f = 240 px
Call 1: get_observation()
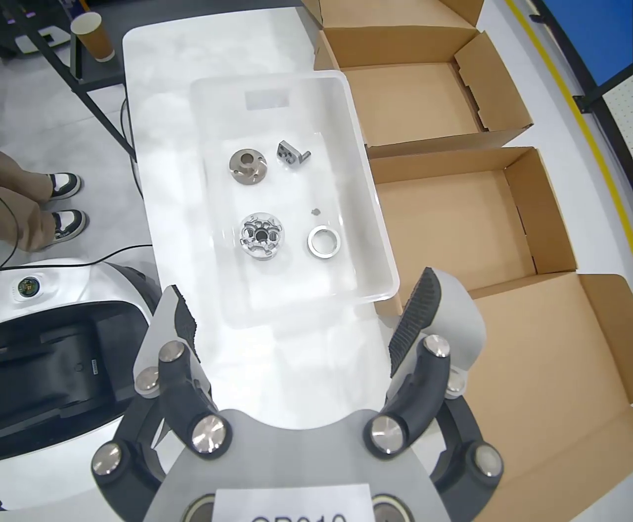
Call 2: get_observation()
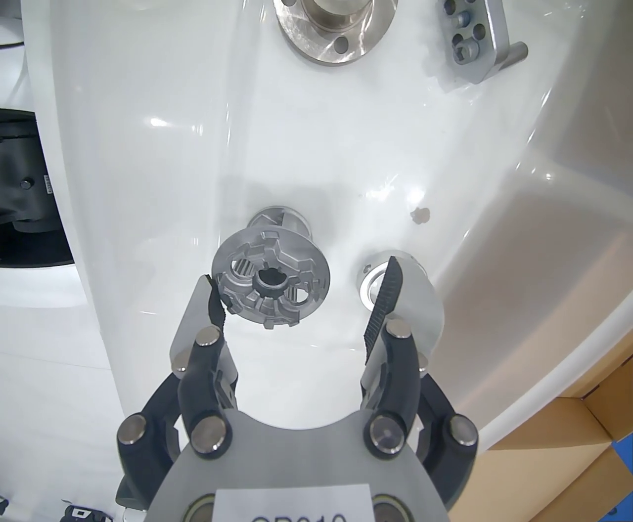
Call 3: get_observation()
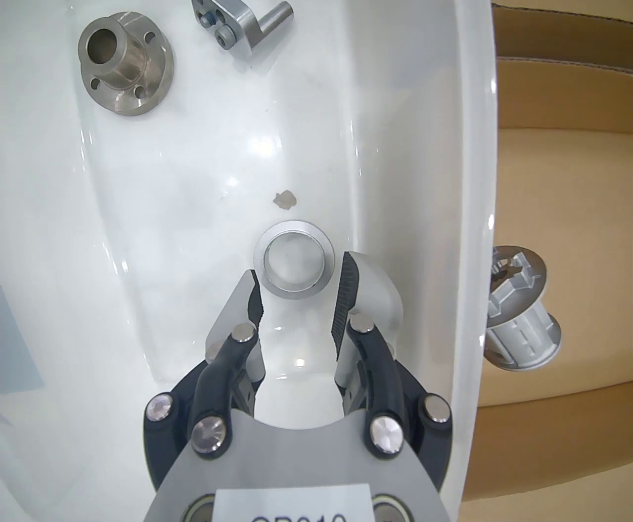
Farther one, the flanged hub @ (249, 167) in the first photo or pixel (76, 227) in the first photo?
Probably pixel (76, 227) in the first photo.
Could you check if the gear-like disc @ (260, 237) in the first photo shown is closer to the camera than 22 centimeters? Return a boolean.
false
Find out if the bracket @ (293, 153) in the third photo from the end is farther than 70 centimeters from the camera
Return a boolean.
false
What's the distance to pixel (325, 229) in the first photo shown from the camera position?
Looks like 35.6 centimeters.
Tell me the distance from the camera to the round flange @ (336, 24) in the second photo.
The camera is 10.1 centimeters from the round flange @ (336, 24) in the second photo.
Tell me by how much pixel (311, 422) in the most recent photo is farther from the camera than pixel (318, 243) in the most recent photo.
The gap is 3.5 centimeters.
